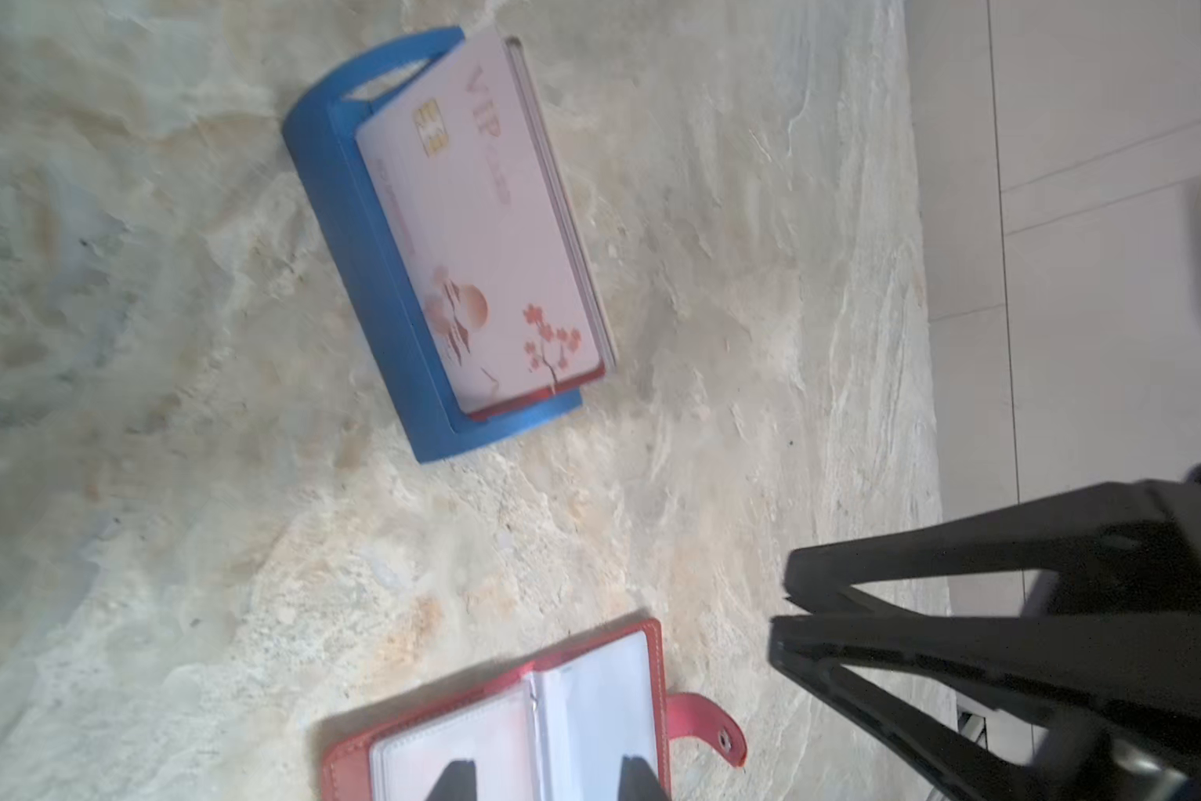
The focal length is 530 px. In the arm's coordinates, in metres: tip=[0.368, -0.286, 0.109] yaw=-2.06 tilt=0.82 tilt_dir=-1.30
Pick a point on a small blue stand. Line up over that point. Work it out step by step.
Small blue stand: at (320, 125)
Going straight down, the gripper lands at: (359, 665)
Gap right in the image ~ -0.020 m
Gap up in the image ~ 0.150 m
Image right, in the arm's axes = (cos(yaw), sin(yaw)) = (cos(-2.06), sin(-2.06)) = (-0.470, -0.883)
Image up, in the arm's axes = (-sin(yaw), cos(yaw)) = (0.883, -0.470)
Move = gap right * image right + gap up * image up = -0.020 * (-0.470, -0.883) + 0.150 * (0.883, -0.470) = (0.142, -0.053) m
Goal = tip + move = (0.368, -0.286) + (0.142, -0.053) = (0.510, -0.339) m
Distance to move = sqrt(0.142**2 + (-0.053)**2) = 0.152 m
Lined up before the move (within 0.02 m)? 0.152 >= 0.02, so no
